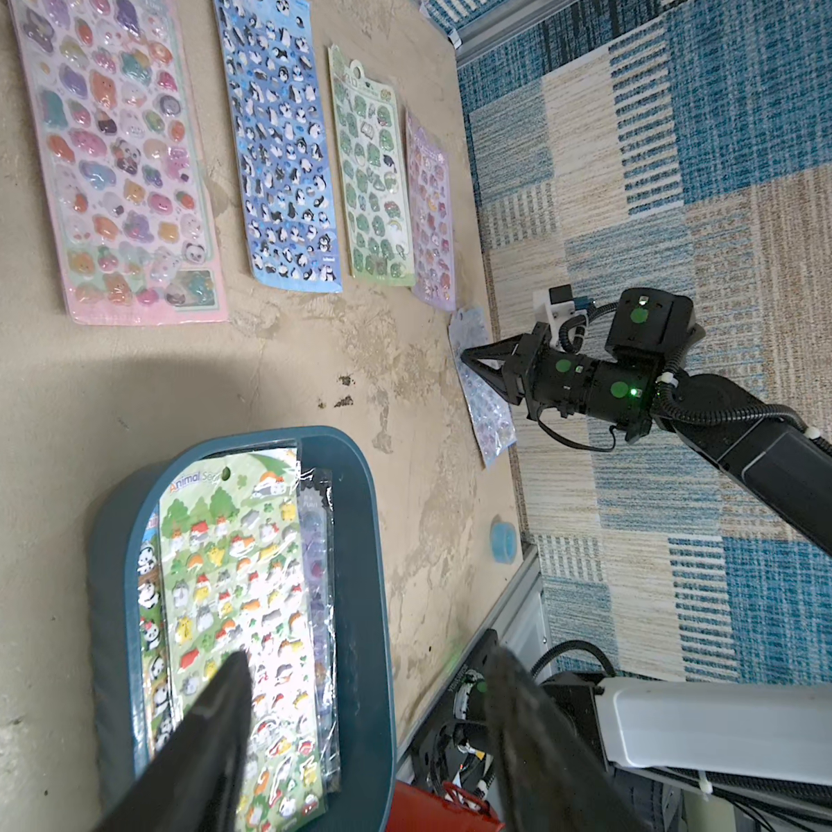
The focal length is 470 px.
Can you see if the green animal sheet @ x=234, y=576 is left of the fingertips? Yes.
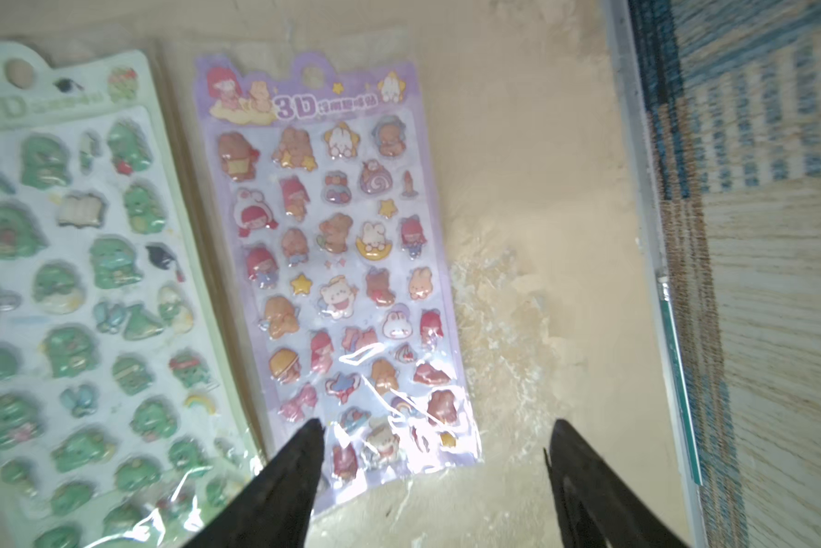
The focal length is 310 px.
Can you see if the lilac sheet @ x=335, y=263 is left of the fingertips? Yes.
